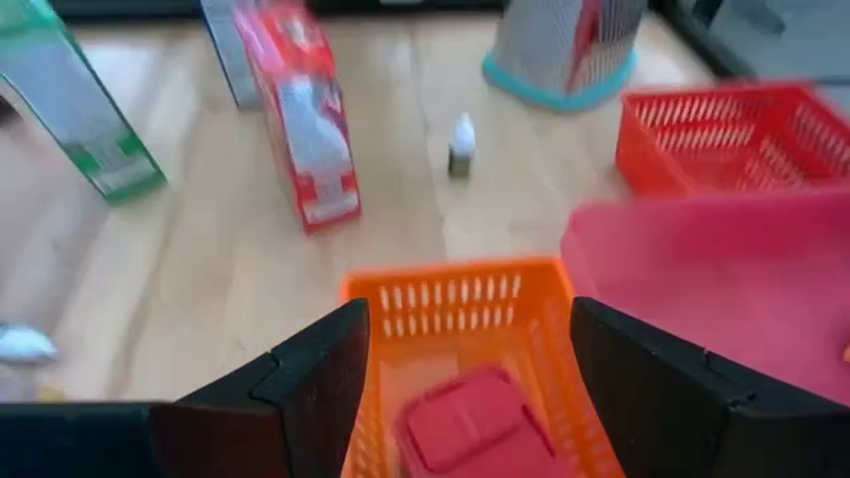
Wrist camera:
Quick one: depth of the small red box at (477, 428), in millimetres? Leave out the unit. 145
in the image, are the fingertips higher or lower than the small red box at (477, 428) higher
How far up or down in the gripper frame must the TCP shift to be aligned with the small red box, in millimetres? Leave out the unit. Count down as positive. 55
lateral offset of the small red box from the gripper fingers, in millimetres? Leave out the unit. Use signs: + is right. 6
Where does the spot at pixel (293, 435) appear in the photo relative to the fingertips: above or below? below
